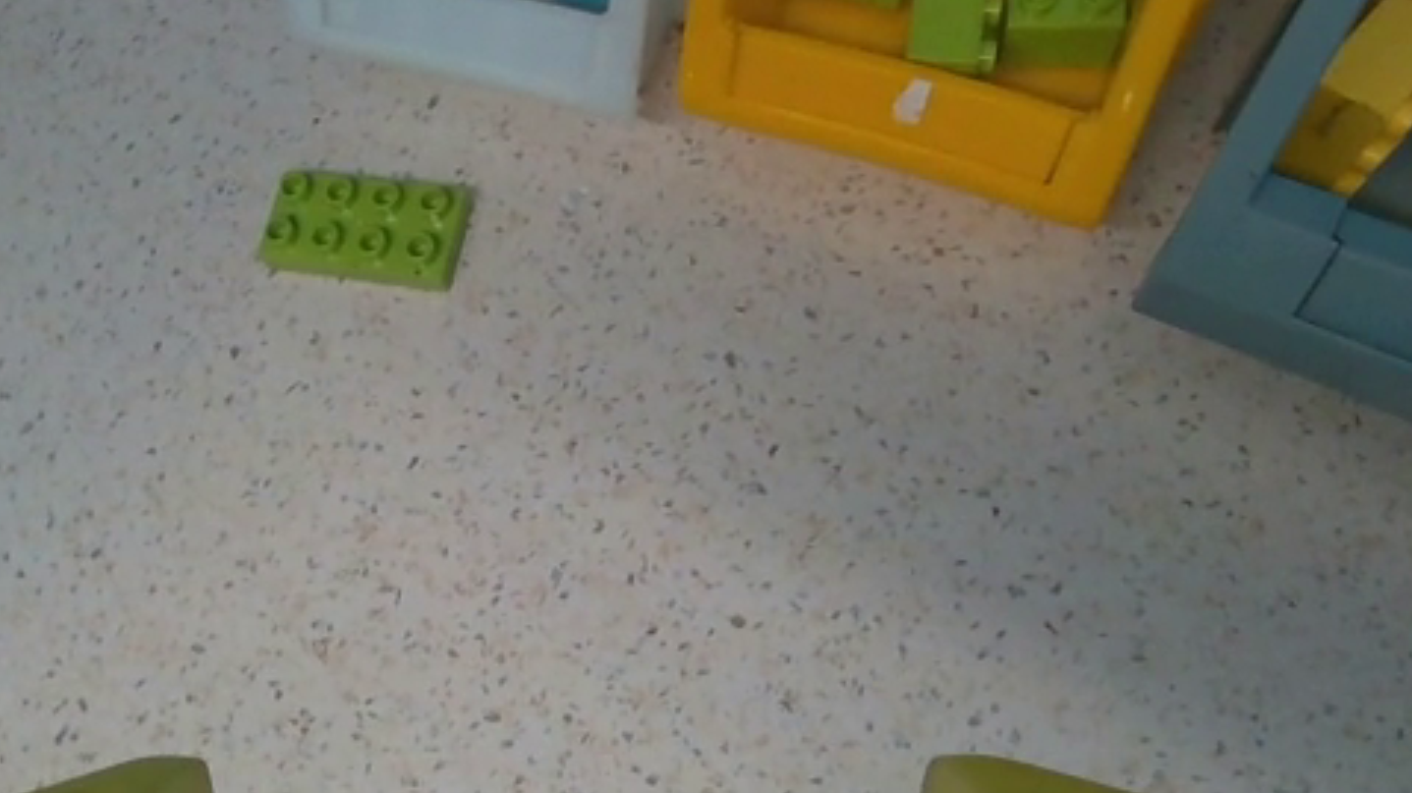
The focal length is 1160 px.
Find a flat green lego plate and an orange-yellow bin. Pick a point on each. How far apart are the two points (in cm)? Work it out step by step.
Flat green lego plate: at (369, 225), depth ≈ 36.1 cm
Orange-yellow bin: at (927, 125), depth ≈ 30.5 cm
Gap across the image ≈ 15.7 cm
Depth gap = 36.1 − 30.5 = 5.6 cm
Total distance = √(gap across the image² + depth gap²) = √(15.7² + 5.6²) = 16.7 cm
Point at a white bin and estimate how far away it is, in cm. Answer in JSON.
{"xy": [484, 22], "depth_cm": 34.0}
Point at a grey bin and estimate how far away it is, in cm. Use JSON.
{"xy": [1295, 302], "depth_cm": 25.6}
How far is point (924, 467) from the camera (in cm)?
31.0
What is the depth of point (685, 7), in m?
0.34
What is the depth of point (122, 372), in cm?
37.2
